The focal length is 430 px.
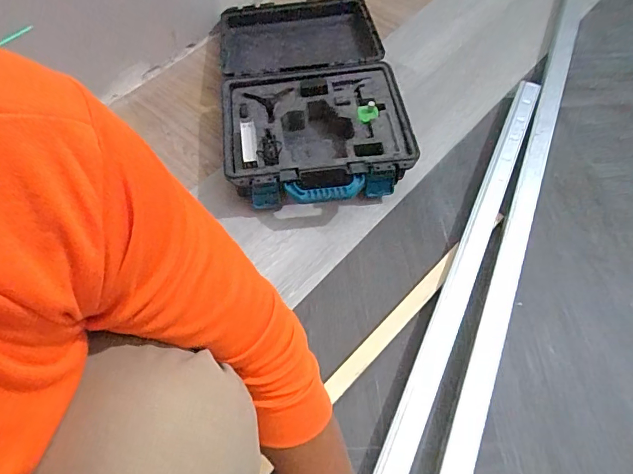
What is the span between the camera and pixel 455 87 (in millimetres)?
885

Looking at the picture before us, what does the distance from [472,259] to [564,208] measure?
0.636 ft

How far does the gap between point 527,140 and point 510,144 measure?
0.107 ft

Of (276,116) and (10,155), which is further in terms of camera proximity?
(276,116)

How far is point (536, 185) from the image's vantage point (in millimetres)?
764

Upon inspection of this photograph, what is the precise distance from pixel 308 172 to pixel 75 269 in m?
0.552

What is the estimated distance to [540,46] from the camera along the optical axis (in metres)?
0.978

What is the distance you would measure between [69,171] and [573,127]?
36.06 inches

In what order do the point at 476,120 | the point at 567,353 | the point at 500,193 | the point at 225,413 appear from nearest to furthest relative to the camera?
1. the point at 225,413
2. the point at 567,353
3. the point at 500,193
4. the point at 476,120

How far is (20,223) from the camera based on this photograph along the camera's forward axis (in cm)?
16.8

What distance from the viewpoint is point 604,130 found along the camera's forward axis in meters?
0.854

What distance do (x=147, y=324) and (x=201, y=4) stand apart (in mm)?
1015

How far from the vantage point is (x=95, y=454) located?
0.212 meters

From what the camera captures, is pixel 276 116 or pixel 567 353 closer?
pixel 567 353

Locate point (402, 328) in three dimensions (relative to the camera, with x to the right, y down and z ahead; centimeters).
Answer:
(12.6, 13.6, 65.5)

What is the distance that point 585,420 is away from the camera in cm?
63.1

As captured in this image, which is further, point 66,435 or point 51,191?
point 66,435

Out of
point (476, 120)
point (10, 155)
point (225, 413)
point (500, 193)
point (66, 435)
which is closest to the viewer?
point (10, 155)

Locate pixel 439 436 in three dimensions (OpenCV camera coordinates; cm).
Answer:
(15.8, 26.2, 58.4)

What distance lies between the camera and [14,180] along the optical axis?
16.3 centimetres

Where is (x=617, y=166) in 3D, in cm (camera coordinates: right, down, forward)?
(53.7, -12.8, 81.6)

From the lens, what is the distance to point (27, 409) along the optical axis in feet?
0.672

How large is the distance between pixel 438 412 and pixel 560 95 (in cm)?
66.2
